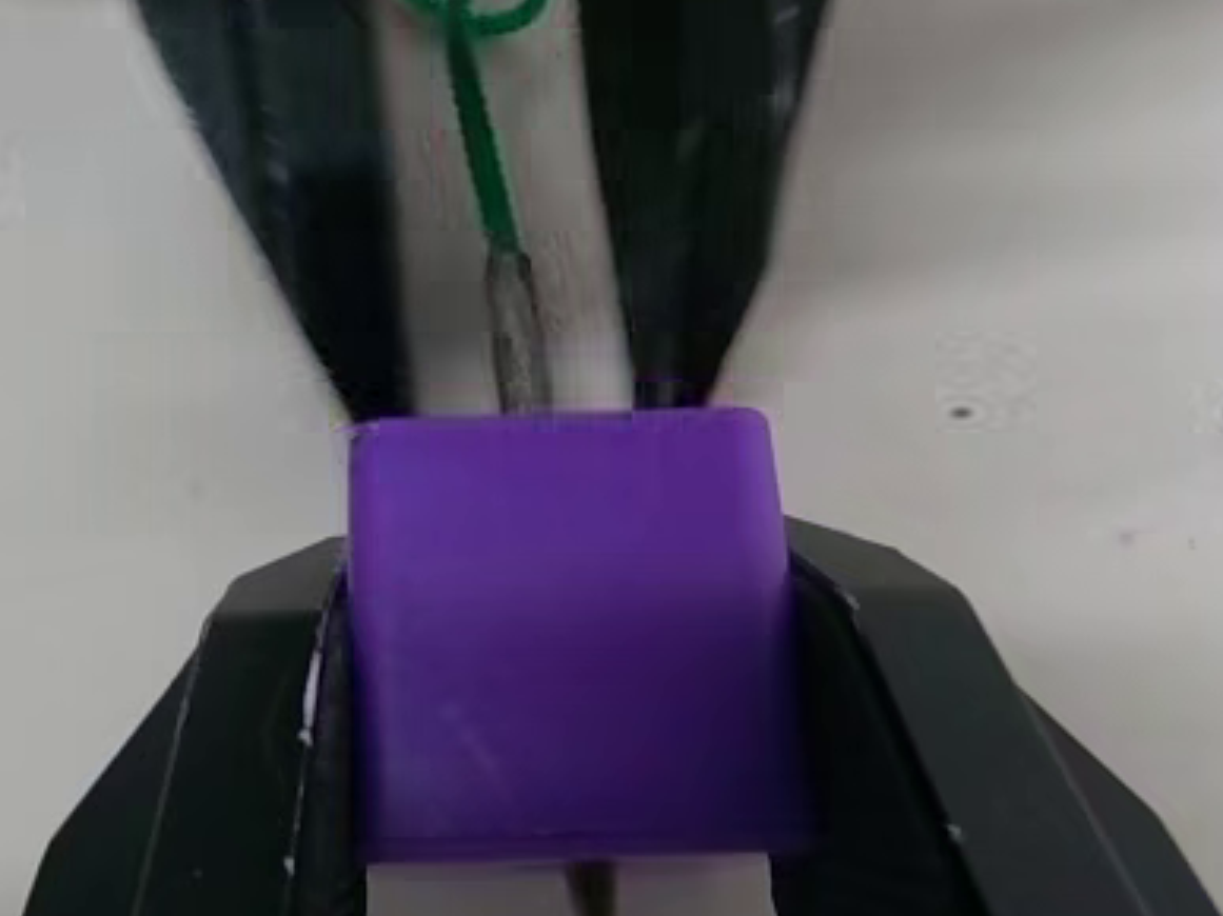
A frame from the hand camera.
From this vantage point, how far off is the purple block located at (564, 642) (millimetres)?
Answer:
79 mm.
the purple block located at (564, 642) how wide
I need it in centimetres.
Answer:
2.8 cm.
